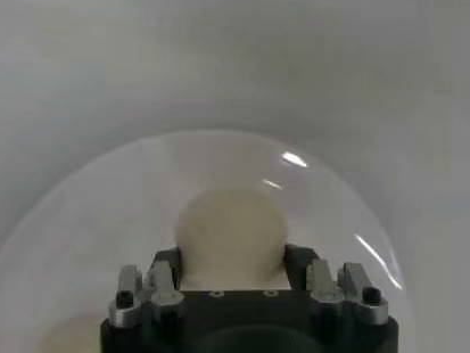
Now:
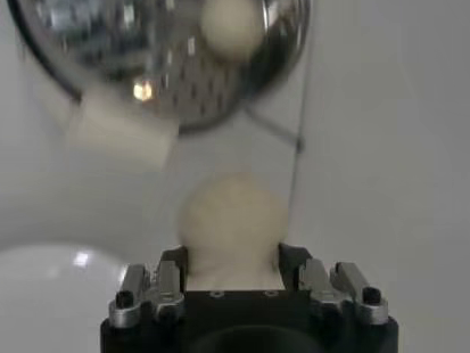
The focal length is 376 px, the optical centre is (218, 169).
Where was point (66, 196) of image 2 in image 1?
[206, 75]
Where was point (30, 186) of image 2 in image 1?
[144, 62]
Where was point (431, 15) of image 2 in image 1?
out of view
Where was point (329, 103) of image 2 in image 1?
out of view
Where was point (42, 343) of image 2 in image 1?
hidden
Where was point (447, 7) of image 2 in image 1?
out of view
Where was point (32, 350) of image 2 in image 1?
hidden
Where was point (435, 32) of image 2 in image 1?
out of view
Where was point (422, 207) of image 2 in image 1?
out of view
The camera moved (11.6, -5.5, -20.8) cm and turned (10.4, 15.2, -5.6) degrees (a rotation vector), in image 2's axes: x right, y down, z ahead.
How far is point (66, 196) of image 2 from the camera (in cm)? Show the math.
In image 1: (206, 75)
Lens distortion: small
Corrected for the turn = (206, 75) rotated by (-10.4, -15.2, 5.6) degrees = (111, 137)
Disparity in y = 137 - 196 = -59 px
Pixels from centre = 137 - 169 = -32 px
Depth = (focal length * move down - pixels from centre * move ahead) / disparity = (376 * (-5.5) - (-32) * (-20.8)) / (-59) = (-2068 - 665.6) / (-59) = -2733.6 / (-59) = 46.3 cm
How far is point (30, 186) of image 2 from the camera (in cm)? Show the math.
In image 1: (144, 62)
Lens distortion: small
Corrected for the turn = (144, 62) rotated by (-10.4, -15.2, 5.6) degrees = (45, 115)
Disparity in y = 115 - 186 = -71 px
Pixels from centre = 115 - 169 = -54 px
Depth = (focal length * move down - pixels from centre * move ahead) / disparity = (376 * (-5.5) - (-54) * (-20.8)) / (-71) = (-2068 - 1123.2) / (-71) = -3191.2 / (-71) = 44.9 cm
